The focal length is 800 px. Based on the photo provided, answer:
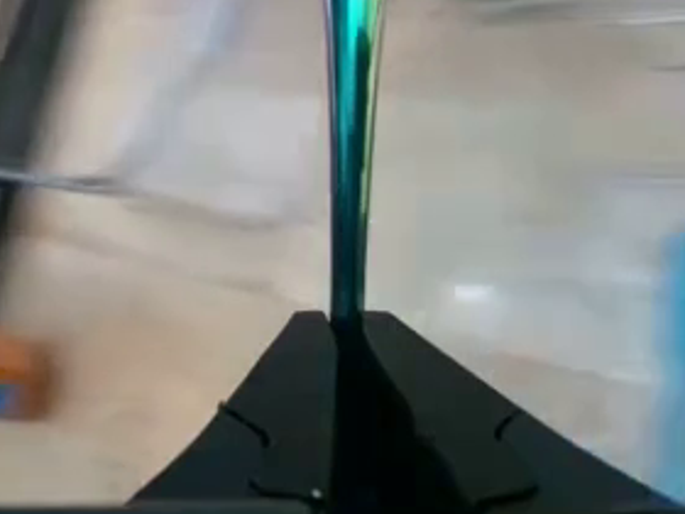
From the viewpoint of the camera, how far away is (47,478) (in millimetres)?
391

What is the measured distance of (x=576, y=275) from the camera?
28.5 cm

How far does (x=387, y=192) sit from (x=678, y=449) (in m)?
0.141

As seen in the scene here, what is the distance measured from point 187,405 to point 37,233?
157 mm

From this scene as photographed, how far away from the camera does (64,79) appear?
464 mm

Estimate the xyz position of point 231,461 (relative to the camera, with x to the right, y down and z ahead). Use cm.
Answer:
(-0.9, 1.7, 6.5)

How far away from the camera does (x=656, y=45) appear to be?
0.946ft

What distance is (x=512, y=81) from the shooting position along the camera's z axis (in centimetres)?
31.3

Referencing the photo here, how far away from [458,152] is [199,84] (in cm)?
15.4

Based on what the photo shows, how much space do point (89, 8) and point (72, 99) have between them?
0.202 feet

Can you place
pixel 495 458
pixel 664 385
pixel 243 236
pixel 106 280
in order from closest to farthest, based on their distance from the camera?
pixel 495 458 < pixel 664 385 < pixel 243 236 < pixel 106 280

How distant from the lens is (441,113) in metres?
0.326

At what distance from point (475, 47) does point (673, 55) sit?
2.97 inches

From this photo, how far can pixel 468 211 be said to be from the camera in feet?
1.017

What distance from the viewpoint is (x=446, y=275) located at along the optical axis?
309mm

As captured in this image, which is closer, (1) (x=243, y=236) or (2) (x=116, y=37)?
(1) (x=243, y=236)

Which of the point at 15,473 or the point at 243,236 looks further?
the point at 15,473

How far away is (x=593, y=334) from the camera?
0.277 m

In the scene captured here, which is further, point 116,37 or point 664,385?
point 116,37

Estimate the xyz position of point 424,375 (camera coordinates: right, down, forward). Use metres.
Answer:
(0.008, 0.012, 0.085)

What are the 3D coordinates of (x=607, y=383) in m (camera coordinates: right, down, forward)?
(0.086, 0.041, 0.271)

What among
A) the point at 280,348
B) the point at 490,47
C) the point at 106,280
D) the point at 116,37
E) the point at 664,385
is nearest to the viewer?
the point at 280,348

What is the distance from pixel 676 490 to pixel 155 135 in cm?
28.8
